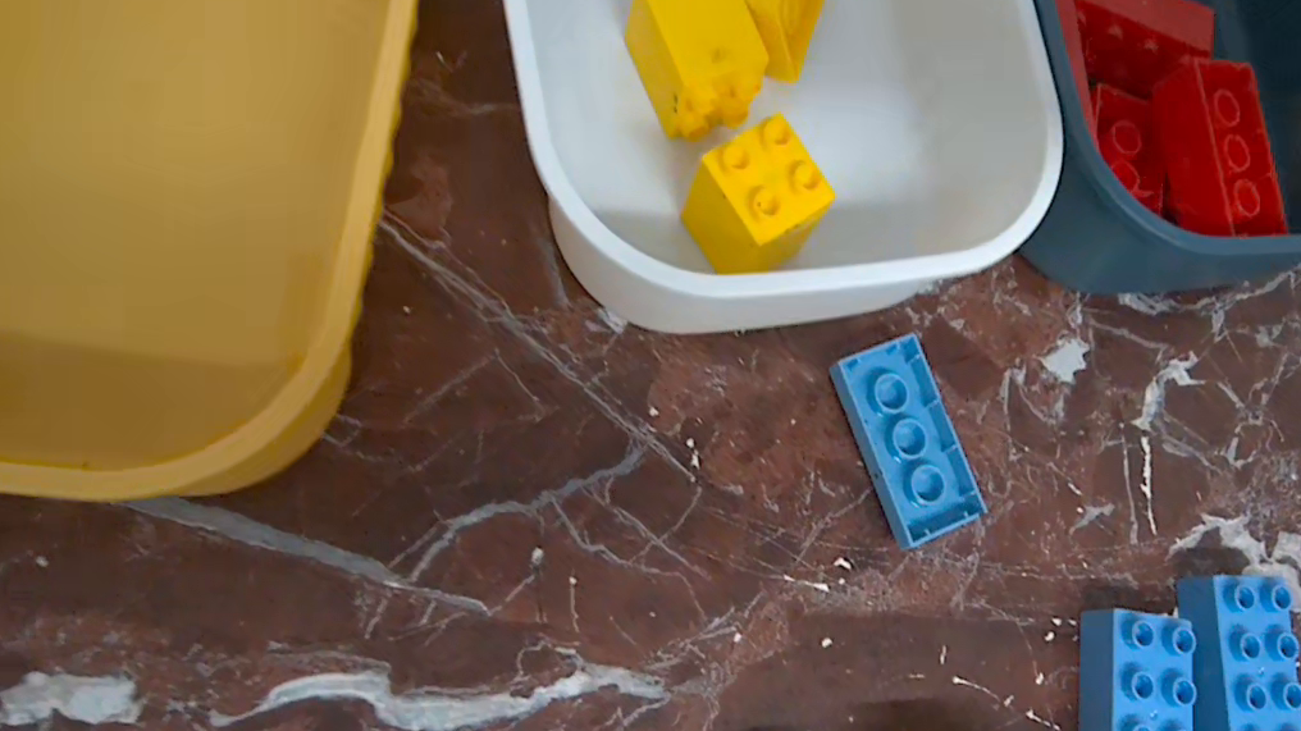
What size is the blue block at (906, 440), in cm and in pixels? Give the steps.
True span ≈ 6.5 cm
Edge pixels: (870, 350), (944, 532)
Apparent span = √((944 - 870)² + (532 - 350)²) = 196 px
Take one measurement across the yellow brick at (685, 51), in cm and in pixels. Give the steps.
True span ≈ 4.1 cm
Edge pixels: (638, 71), (753, 23)
Apparent span = √((753 - 638)² + (71 - 23)²) = 125 px
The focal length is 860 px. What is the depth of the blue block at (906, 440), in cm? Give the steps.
Depth = focal length · true span / apparent span = 860 · 6.5 / 196 = 28.5 cm
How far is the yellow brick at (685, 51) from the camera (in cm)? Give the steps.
Depth = focal length · true span / apparent span = 860 · 4.1 / 125 = 28.2 cm
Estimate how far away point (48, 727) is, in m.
0.23
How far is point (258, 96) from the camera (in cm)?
26.8
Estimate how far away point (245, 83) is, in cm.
26.7
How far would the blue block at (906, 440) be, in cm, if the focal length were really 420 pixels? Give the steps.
Depth = focal length · true span / apparent span = 420 · 6.5 / 196 = 13.9 cm
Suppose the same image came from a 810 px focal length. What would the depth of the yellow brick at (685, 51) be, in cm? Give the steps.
Depth = focal length · true span / apparent span = 810 · 4.1 / 125 = 26.6 cm
